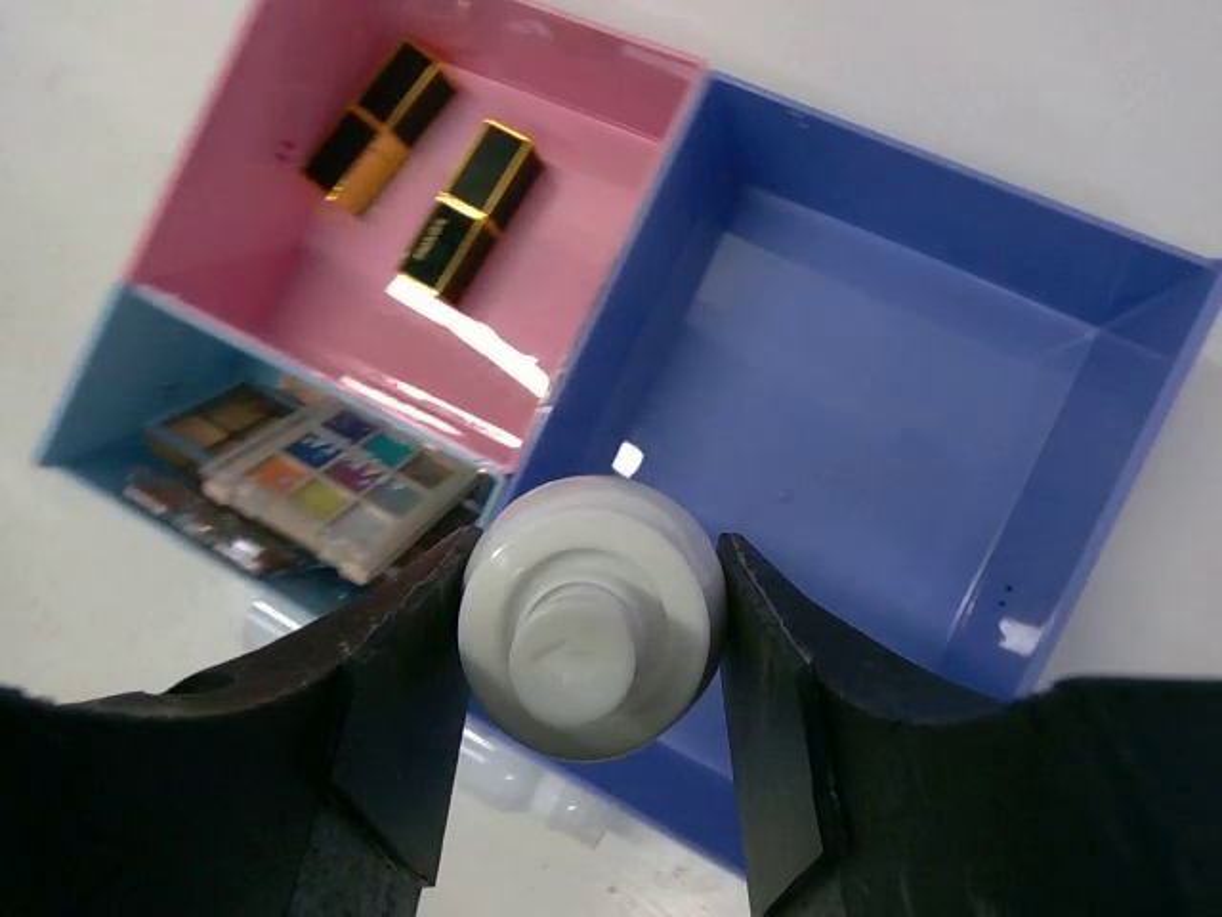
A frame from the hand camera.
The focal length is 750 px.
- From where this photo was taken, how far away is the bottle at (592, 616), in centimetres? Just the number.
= 10.0
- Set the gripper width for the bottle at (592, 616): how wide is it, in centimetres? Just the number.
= 4.0
